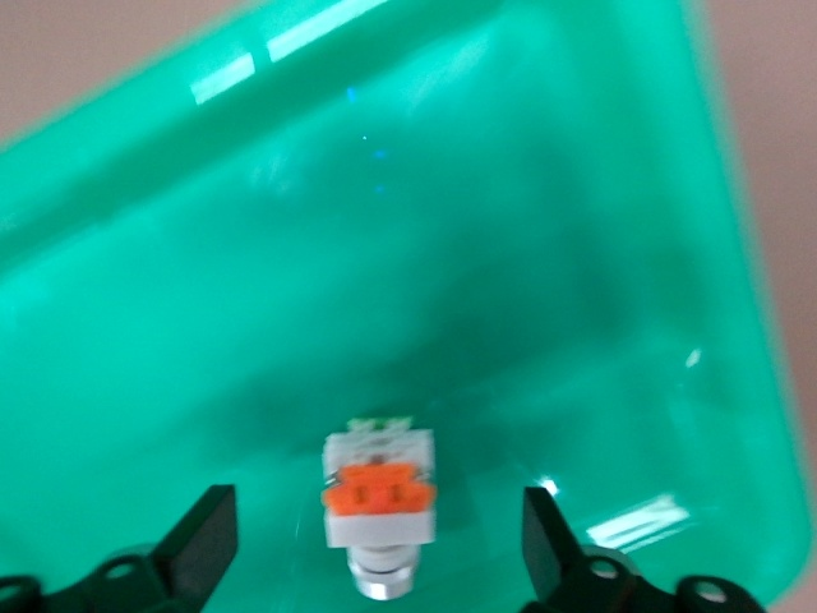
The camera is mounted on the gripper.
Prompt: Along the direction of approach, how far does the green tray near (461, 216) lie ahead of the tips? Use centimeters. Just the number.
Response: 0.7

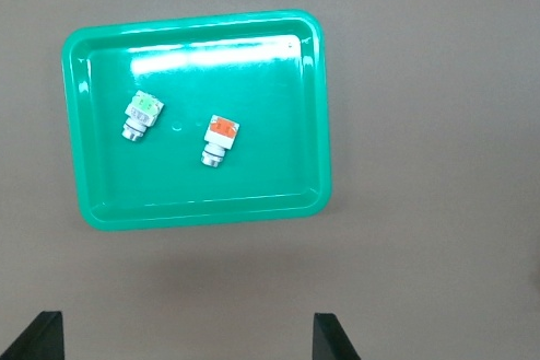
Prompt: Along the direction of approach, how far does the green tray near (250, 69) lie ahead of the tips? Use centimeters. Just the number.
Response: 41.4

